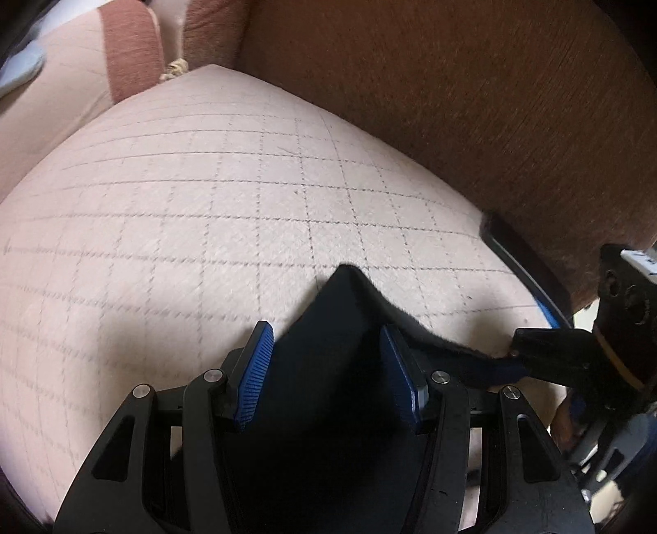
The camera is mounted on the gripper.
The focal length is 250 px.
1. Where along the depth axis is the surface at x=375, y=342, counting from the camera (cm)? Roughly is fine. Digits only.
13
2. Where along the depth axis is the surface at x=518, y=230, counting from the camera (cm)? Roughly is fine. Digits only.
24
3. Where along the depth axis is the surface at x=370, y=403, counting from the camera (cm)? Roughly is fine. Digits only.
12
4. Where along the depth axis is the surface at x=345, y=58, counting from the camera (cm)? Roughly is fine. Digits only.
25
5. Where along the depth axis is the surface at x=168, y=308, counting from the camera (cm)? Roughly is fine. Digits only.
12
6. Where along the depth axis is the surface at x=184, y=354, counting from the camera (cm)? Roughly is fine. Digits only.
12
